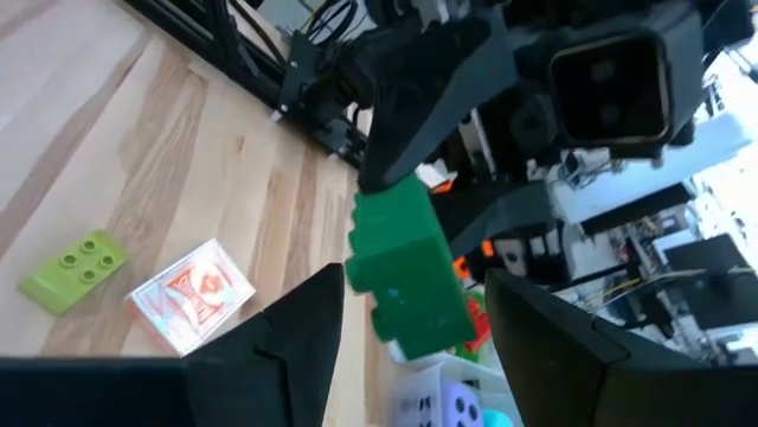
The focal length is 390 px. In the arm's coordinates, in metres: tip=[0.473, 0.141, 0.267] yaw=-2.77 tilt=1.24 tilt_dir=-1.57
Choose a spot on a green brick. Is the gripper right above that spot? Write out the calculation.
Green brick: pixel (72, 273)
Where the gripper would land: below the image
Error right in the image ≈ -0.057 m
Error up in the image ≈ 0.088 m
Image right, in the arm's axes = (cos(yaw), sin(yaw)) = (cos(-2.77), sin(-2.77)) = (-0.932, -0.363)
Image up, in the arm's axes = (-sin(yaw), cos(yaw)) = (0.363, -0.932)
Move = error right × image right + error up × image up = -0.057 × (-0.932, -0.363) + 0.088 × (0.363, -0.932) = (0.085, -0.061) m
New position = tip + move = (0.473, 0.141) + (0.085, -0.061) = (0.558, 0.080) m
Length of the move = √(0.085² + (-0.061)²) = 0.105 m
Lined up (within 0.02 m)? 0.105 ≥ 0.02, so no
